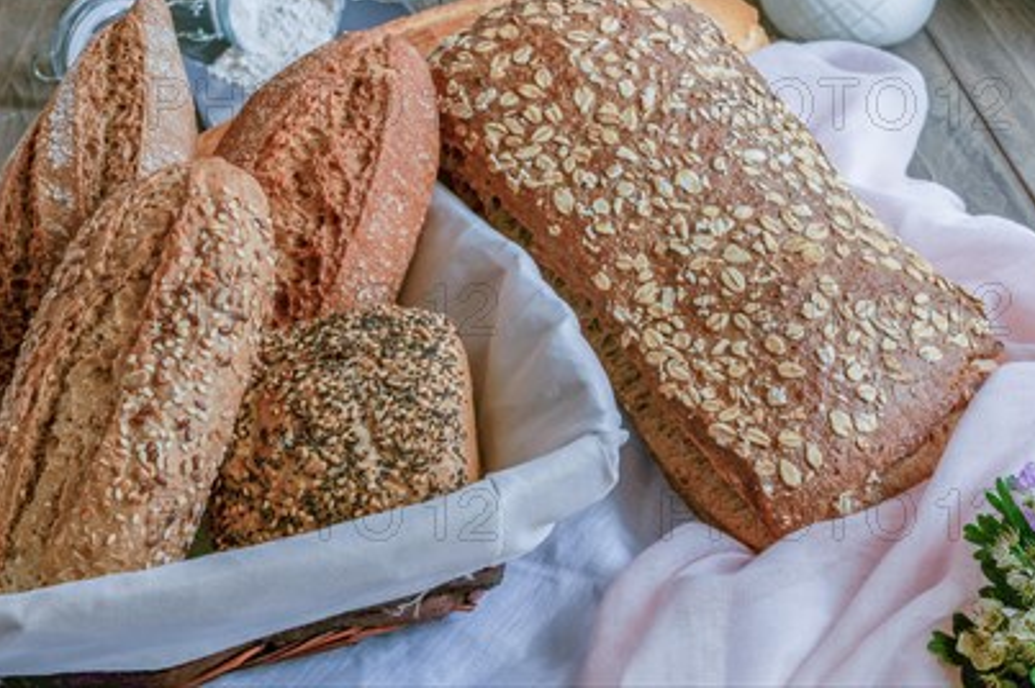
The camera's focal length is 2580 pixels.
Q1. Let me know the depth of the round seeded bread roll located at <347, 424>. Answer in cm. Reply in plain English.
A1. The estimated depth of the round seeded bread roll located at <347, 424> from the camera is 88.8 cm.

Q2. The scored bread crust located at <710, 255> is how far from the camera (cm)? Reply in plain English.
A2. From the viewpoint of this photo, the scored bread crust located at <710, 255> is 96.2 cm away.

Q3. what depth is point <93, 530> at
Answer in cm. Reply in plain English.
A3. The distance from the camera to point <93, 530> is 85.8 cm.

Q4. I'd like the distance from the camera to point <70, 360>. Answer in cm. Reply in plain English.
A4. Along the camera's viewing axis, point <70, 360> is 88.4 cm out.

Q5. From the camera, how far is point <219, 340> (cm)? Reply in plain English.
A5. The camera is separated from point <219, 340> by 88.7 cm.

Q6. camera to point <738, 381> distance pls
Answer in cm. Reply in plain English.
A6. Point <738, 381> has a depth from the camera of 93.9 cm.

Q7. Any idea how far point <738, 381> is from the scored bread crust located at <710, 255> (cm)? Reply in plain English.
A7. Taking depth into account, point <738, 381> and the scored bread crust located at <710, 255> are 5.1 cm apart.

